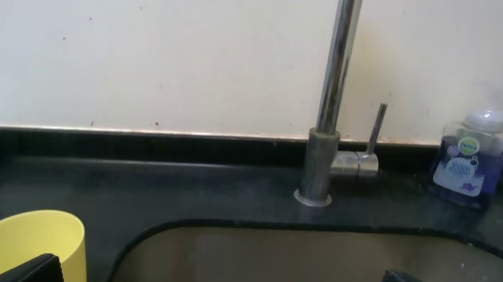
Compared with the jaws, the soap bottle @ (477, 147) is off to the right.
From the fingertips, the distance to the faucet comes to 12.6 in.
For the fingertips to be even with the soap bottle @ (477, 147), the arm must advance 11.9 in.
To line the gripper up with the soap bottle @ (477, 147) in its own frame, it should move 12.5 in right and 3.9 in down.
